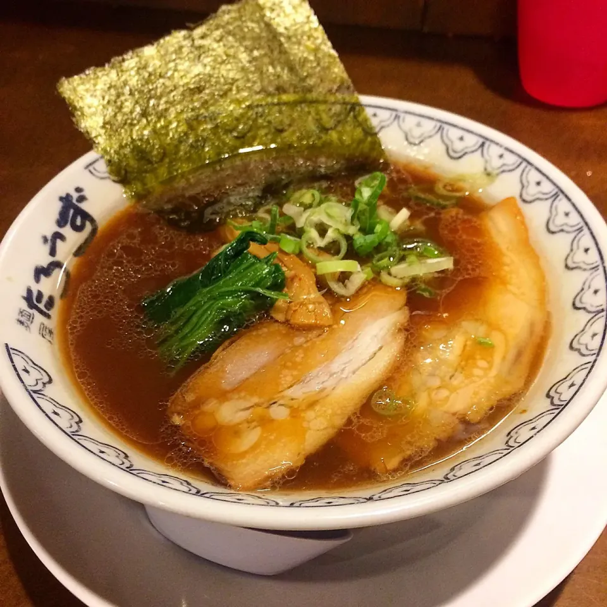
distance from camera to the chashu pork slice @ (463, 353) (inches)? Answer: 12.3 inches
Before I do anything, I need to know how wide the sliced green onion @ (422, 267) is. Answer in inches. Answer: 0.2 inches
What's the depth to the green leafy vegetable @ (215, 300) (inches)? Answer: 12.6 inches
